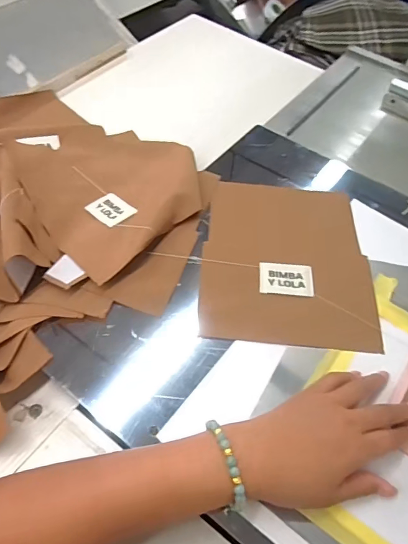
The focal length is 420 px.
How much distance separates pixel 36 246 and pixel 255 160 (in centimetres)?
32.0

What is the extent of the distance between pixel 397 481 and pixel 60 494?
0.270 metres

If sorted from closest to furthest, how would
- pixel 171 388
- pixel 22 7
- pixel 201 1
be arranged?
1. pixel 171 388
2. pixel 22 7
3. pixel 201 1

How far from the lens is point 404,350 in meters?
0.420

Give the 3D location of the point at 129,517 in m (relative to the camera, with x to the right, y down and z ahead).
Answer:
(-0.053, 0.175, 0.296)

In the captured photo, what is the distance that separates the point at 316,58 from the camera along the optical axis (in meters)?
0.840

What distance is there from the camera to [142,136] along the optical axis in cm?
62.3

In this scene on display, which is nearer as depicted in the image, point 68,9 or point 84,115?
point 84,115

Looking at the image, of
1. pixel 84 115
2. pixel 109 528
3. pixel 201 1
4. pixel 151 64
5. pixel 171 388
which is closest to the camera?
pixel 109 528

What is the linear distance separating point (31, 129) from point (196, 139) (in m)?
0.234

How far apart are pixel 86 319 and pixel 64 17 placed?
34.23 inches

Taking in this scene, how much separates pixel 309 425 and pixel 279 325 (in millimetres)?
115

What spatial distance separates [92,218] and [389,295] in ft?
1.151

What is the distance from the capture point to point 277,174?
0.584 m

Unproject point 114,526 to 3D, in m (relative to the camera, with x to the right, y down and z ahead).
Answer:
(-0.063, 0.179, 0.293)

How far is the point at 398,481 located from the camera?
349mm

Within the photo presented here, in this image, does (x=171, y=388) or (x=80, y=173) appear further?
(x=80, y=173)

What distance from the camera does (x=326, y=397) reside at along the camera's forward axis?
0.358 meters

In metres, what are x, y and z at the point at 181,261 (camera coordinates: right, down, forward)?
(-0.026, -0.012, 0.470)

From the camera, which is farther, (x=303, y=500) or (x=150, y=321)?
(x=150, y=321)

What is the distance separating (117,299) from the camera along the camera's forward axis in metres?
0.431

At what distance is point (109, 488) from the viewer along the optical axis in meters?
0.300

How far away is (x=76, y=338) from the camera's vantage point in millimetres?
406
